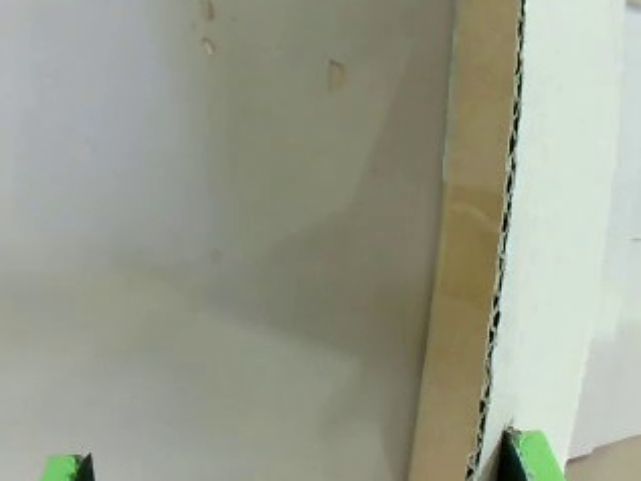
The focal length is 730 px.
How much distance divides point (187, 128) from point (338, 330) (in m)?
0.108

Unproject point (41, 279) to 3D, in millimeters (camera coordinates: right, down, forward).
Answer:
(-99, 14, 248)

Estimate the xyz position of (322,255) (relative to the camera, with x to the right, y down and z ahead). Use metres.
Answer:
(0.001, 0.006, 0.299)

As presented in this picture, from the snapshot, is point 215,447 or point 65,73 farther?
point 215,447

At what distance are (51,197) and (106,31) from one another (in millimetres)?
62

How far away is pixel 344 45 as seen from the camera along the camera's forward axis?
28.6 cm

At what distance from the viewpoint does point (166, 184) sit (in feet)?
0.864

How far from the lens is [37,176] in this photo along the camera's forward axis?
241 mm

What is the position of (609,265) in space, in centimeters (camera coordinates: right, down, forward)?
(15.8, 1.3, 38.0)

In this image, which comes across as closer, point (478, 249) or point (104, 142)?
point (104, 142)

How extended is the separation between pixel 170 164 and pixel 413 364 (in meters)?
0.146

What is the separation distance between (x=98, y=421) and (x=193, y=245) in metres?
0.078

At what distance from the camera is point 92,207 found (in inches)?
9.92

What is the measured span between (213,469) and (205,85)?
0.156 meters

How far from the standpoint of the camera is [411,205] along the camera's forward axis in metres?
0.315

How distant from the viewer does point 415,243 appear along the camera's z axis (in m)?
0.320

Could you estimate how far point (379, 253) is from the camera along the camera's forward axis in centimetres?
31.2

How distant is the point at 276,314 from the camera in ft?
0.964

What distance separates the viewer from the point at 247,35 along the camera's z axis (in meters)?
0.267

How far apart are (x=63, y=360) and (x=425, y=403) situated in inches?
6.49

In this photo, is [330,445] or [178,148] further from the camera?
[330,445]
